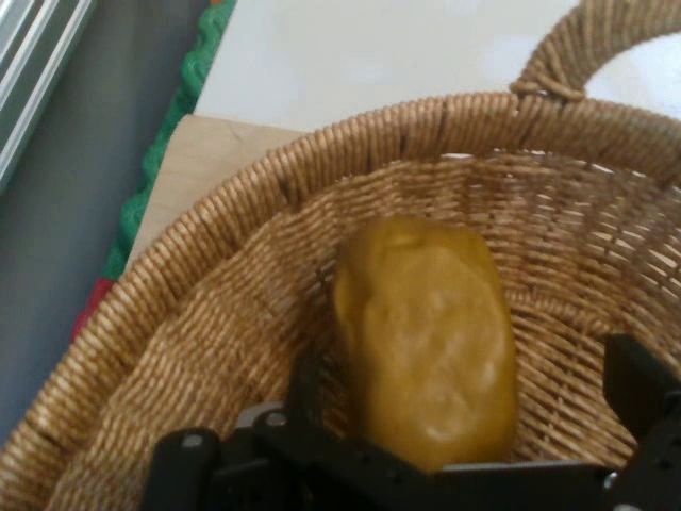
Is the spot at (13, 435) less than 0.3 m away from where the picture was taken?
yep
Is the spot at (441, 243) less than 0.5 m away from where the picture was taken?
yep
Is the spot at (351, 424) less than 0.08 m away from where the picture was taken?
nope
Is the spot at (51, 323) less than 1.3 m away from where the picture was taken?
yep
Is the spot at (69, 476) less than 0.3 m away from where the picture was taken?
yep
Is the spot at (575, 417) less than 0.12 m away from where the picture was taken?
nope
